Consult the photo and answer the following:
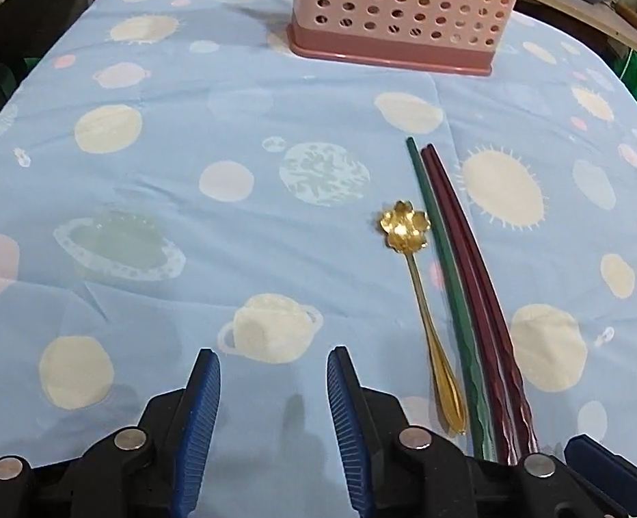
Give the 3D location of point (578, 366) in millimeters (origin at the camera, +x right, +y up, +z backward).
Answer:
(145, -59, -194)

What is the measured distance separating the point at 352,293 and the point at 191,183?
10.4 centimetres

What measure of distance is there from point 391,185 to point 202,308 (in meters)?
0.128

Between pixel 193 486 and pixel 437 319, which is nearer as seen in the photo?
pixel 193 486

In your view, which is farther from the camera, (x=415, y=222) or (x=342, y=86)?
(x=342, y=86)

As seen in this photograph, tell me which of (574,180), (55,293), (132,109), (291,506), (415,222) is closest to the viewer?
(291,506)

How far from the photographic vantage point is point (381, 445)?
0.080 m

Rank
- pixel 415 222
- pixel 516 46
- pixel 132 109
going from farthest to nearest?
pixel 516 46 > pixel 132 109 > pixel 415 222

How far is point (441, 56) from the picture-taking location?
12.39 inches

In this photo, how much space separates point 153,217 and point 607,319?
270 millimetres

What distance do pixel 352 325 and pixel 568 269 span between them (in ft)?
0.487

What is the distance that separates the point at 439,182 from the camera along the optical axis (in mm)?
245

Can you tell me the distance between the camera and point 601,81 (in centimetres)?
41.3

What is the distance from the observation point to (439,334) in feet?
0.635

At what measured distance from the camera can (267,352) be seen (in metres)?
0.176

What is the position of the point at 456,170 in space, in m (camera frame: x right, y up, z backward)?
(0.089, 0.056, -0.256)

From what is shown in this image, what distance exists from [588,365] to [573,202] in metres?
0.121

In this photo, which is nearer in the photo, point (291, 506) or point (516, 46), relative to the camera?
point (291, 506)

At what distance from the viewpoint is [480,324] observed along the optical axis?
196mm

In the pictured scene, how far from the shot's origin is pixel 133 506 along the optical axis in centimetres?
6.1

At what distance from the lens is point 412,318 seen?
19.6cm

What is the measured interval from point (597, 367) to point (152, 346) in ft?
0.766

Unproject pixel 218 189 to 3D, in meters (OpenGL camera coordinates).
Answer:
(-0.053, 0.037, -0.219)
